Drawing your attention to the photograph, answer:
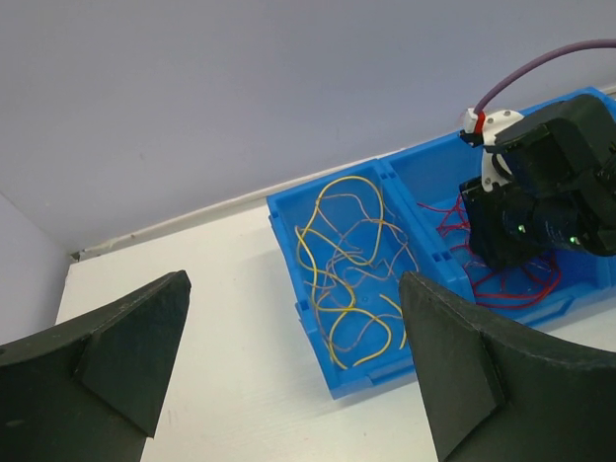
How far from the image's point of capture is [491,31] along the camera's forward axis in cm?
56.4

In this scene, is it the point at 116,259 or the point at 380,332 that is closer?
the point at 380,332

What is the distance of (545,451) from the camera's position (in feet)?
0.21

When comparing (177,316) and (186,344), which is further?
(186,344)

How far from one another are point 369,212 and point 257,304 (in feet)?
0.64

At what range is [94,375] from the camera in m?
0.09

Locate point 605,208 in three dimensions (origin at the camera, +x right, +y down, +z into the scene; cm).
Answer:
(20.3, -1.5, 26.1)

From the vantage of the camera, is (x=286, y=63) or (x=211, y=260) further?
(x=211, y=260)

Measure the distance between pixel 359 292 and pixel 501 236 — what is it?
0.18m

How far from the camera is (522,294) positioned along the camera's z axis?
44.6 centimetres

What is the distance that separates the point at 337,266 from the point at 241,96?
10.91 inches

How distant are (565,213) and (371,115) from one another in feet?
1.27

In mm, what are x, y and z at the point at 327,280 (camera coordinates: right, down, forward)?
(25, 66, 510)

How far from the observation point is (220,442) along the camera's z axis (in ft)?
1.35

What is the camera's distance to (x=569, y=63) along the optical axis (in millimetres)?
634

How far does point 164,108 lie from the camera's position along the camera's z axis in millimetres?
542

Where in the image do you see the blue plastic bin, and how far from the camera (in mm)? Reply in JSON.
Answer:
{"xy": [338, 377], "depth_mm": 376}

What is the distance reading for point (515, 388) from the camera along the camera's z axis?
0.07 meters
